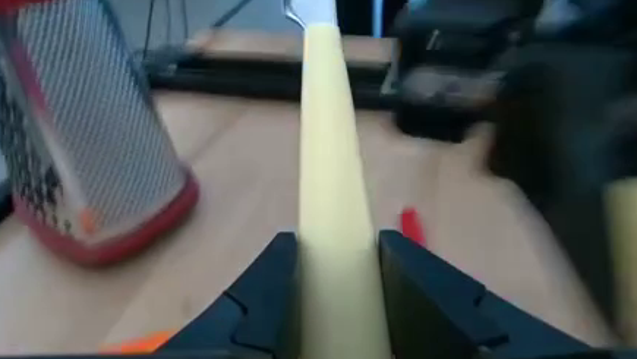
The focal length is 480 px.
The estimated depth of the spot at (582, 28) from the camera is 153 mm.
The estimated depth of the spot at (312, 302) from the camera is 95 mm.
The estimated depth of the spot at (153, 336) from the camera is 297 mm.
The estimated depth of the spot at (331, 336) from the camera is 91 mm.
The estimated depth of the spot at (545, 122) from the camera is 148 mm.
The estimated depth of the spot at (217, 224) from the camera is 374 mm.
